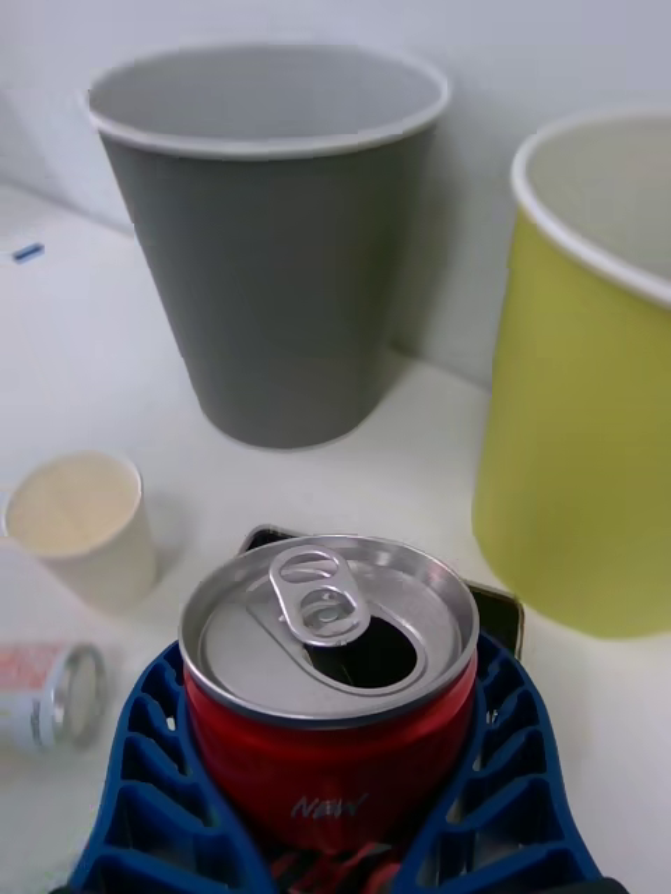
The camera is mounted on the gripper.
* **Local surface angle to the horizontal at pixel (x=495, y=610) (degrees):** 1
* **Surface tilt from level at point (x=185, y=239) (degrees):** 78
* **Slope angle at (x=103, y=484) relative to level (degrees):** 64
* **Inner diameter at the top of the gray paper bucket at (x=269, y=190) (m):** 0.191
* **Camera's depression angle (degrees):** 47
